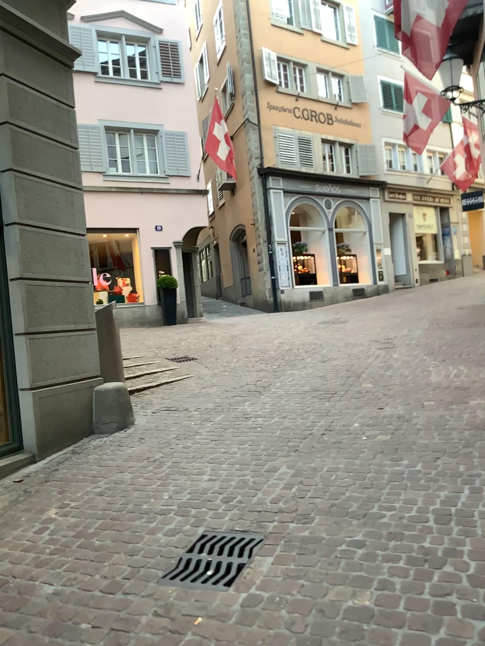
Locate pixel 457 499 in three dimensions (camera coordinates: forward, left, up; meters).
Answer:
(2.85, -1.15, -0.98)

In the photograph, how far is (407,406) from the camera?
4820mm

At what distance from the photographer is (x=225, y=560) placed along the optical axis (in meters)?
2.58

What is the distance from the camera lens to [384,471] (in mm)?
3371

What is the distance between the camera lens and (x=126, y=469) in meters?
4.05

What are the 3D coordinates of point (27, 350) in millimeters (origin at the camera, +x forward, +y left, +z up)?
(4598, 1838, -300)

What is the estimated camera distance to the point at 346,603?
211cm

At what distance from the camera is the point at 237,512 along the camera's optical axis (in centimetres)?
312

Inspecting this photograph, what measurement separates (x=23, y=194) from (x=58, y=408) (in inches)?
76.9

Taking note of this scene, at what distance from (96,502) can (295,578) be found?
1.66 metres

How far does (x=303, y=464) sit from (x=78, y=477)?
1691 millimetres

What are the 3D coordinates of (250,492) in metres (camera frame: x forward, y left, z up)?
(3.38, -0.05, -1.11)

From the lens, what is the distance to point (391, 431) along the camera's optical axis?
416 centimetres

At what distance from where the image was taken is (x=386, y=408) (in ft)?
15.9

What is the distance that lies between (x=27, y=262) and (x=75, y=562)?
2791 mm

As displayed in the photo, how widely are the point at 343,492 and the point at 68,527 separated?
1.64 metres

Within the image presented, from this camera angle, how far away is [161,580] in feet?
8.11
